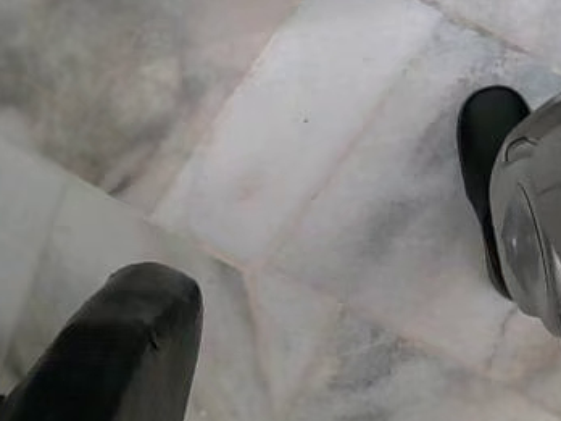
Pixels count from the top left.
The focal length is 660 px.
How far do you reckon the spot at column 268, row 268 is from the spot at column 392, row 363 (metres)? roughly 0.154 metres
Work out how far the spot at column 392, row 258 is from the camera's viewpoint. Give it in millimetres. roughly 617 millimetres
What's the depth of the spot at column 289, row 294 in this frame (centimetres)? roughly 64.5 centimetres
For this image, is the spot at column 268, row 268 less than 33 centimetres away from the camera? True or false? false
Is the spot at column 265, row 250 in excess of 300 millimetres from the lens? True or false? true
